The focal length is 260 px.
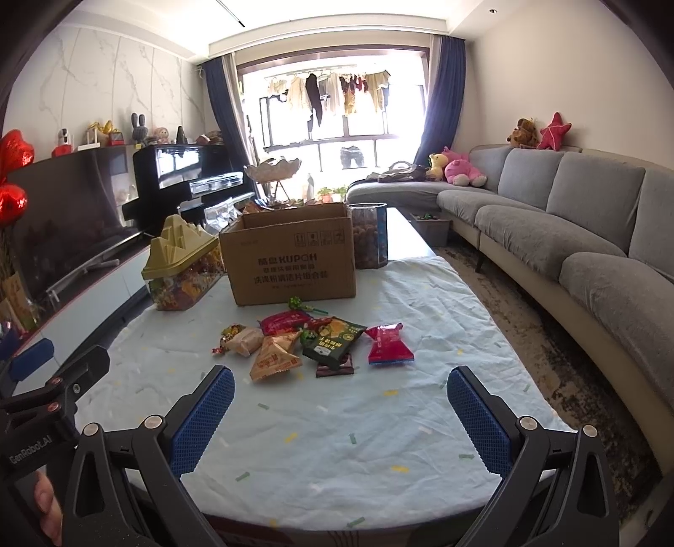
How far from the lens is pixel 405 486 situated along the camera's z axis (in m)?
0.170

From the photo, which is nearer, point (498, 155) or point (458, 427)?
point (458, 427)

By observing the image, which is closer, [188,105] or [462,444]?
[462,444]

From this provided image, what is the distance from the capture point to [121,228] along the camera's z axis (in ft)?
4.608

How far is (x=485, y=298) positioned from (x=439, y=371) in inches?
41.31

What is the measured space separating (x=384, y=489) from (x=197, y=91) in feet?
11.944

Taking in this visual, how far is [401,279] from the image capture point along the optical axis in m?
0.526

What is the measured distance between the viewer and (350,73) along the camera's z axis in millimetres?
2587

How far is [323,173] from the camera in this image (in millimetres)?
4147

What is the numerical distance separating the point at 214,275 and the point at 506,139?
2734 mm

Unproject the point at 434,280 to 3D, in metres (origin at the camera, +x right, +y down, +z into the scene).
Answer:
(0.191, -0.020, 0.507)

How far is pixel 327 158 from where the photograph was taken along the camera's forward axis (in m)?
4.071

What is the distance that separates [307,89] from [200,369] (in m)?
3.602

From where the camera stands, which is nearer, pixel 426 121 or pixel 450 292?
pixel 450 292

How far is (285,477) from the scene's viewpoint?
0.613 feet

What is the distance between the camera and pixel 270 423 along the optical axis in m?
0.244

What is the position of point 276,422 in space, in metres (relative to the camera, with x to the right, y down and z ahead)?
(-0.068, 0.141, 0.246)

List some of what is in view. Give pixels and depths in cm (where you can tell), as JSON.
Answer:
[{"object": "open cardboard box", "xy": [291, 263], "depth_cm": 43.5}, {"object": "yellow castle-shaped lid", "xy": [175, 248], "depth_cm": 46.0}, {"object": "orange bag", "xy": [274, 358], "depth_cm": 30.0}, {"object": "red packet", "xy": [388, 343], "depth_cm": 31.6}, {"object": "dark green bag", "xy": [335, 343], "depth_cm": 32.6}, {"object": "grey sofa", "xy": [569, 236]}]
